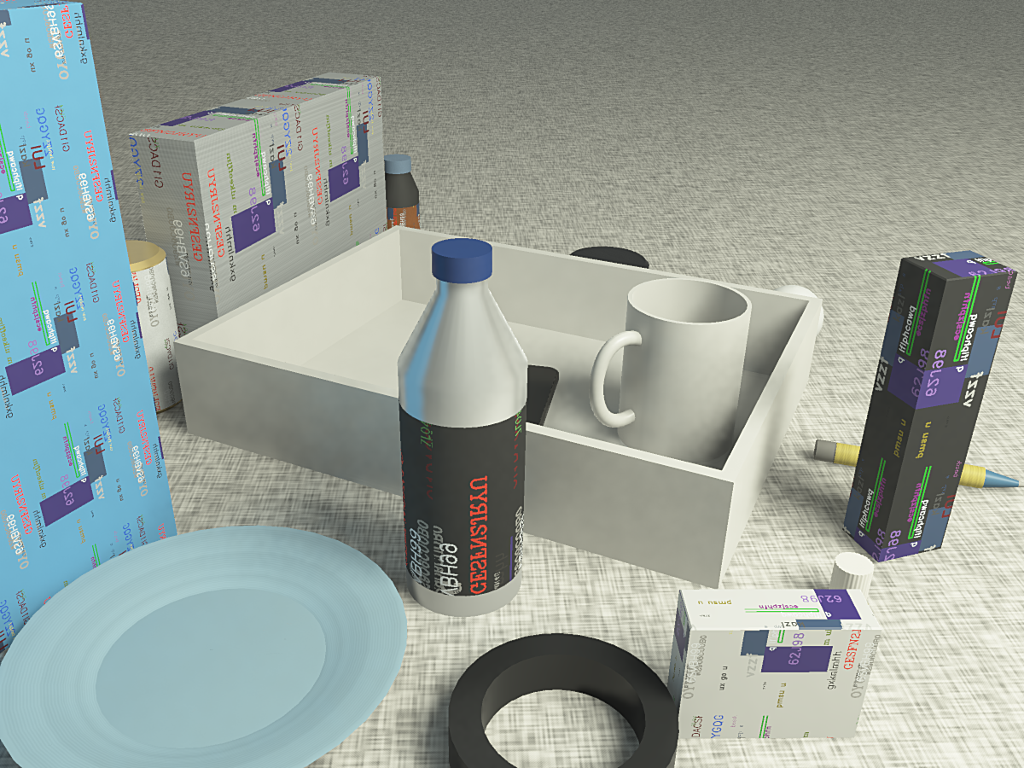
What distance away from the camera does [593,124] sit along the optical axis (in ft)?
5.51

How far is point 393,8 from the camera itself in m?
3.29

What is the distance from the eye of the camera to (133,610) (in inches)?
20.53

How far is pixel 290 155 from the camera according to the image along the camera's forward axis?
2.604ft

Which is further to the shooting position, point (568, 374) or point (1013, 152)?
point (1013, 152)

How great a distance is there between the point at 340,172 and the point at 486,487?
18.89 inches

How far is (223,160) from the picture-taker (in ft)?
2.32

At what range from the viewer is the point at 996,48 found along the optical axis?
2.65m

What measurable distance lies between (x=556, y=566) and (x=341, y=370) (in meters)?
0.30

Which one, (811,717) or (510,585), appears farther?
(510,585)

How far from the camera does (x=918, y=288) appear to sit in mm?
516

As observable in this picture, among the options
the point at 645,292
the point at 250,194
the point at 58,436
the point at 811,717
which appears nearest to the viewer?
the point at 811,717

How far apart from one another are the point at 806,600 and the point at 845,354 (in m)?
0.45

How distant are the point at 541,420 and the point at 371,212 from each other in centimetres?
35.3

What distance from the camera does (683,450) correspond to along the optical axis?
2.192 feet

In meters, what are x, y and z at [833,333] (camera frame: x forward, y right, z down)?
(0.888, 0.301, -0.048)

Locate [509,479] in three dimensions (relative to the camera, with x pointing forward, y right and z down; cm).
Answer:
(50.3, -0.1, 5.0)

